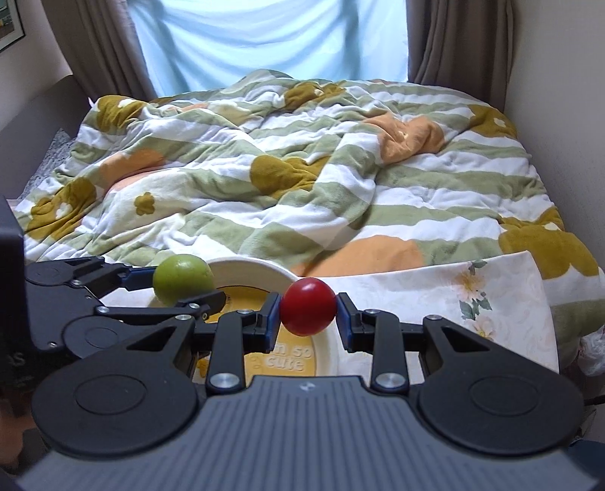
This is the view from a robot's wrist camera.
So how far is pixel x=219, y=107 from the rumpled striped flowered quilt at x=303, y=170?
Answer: Around 443 millimeters
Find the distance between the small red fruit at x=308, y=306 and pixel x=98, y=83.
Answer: Around 1609 millimeters
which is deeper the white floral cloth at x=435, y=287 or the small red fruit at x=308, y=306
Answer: The white floral cloth
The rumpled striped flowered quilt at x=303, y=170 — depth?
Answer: Around 624 millimeters
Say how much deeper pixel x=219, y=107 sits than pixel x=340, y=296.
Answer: Around 709 millimeters
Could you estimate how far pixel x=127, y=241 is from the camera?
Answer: Around 605 millimeters
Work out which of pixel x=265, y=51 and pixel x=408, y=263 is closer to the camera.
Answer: Pixel x=408, y=263
